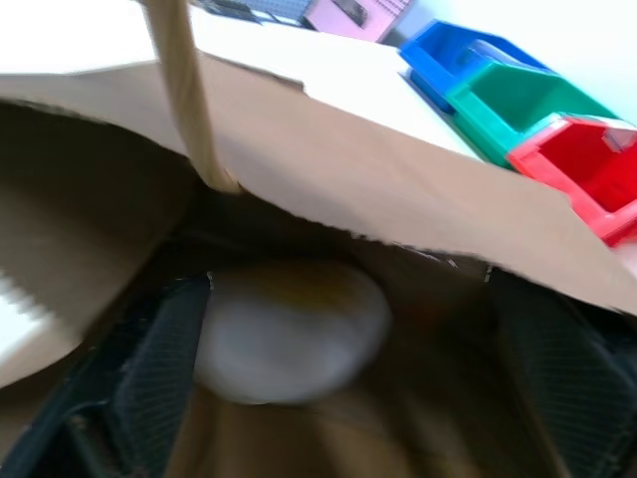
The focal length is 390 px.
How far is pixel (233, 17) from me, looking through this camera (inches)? About 20 inches from the camera.
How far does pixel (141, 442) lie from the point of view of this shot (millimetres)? It's about 63 millimetres away.
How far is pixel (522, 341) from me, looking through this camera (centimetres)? Somewhere near 8 centimetres.
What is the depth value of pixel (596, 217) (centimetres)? Depth: 37 centimetres.
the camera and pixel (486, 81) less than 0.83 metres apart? Yes
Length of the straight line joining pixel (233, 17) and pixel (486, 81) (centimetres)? They're about 34 centimetres apart.
